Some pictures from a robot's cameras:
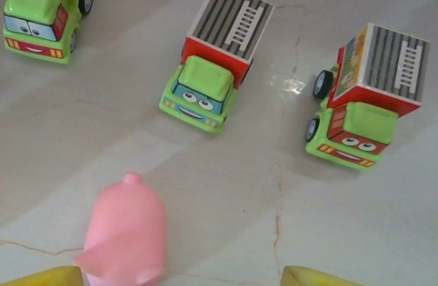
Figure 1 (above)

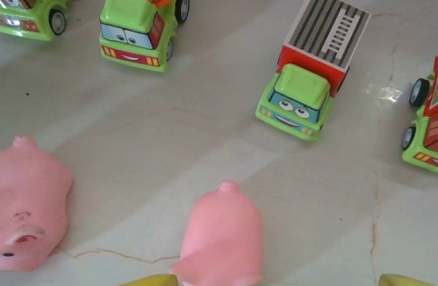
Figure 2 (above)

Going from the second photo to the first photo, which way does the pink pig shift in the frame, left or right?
Left.

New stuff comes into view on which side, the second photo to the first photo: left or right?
Right.

